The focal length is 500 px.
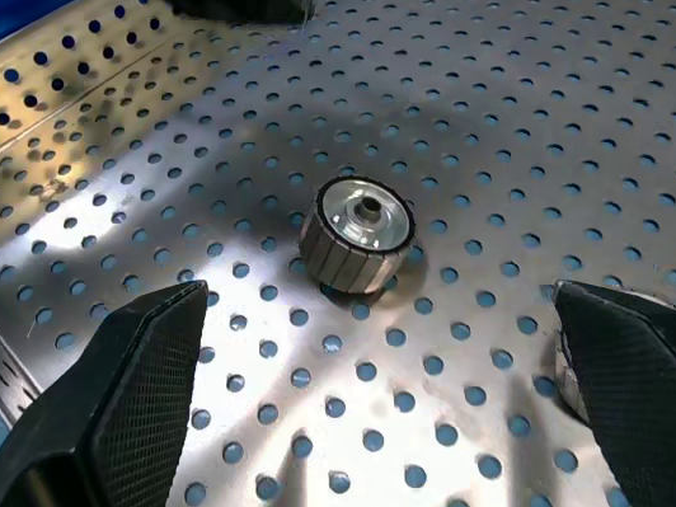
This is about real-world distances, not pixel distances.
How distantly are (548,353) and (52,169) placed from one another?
0.22 m

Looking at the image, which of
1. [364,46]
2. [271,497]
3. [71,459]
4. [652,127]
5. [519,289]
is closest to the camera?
[71,459]

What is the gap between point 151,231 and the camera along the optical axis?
201mm

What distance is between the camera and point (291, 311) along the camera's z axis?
178 mm

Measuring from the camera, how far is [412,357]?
167 mm

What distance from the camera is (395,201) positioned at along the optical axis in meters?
0.17

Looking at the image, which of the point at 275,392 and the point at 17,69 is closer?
the point at 275,392

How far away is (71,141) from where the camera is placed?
23.5 cm

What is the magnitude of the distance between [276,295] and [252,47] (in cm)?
15.2

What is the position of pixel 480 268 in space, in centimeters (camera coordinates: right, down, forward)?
(5.1, 0.5, 18.3)

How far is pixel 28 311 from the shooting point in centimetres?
18.4

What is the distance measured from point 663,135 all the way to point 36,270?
0.860ft

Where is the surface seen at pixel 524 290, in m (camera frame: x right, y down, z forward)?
(0.065, 0.013, 0.177)

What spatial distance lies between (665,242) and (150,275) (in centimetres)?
19.0

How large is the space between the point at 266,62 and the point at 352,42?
46 millimetres

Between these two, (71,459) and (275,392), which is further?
(275,392)

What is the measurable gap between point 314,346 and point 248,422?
0.03 m

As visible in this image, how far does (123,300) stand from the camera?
18.4 centimetres

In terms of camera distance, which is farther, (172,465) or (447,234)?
(447,234)

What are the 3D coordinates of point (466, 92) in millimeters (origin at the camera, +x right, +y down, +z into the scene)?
(60, -75, 233)

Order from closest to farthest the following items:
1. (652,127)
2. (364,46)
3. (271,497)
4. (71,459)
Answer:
(71,459)
(271,497)
(652,127)
(364,46)

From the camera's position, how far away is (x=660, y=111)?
0.711 ft

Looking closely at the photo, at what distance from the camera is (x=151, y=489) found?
70mm
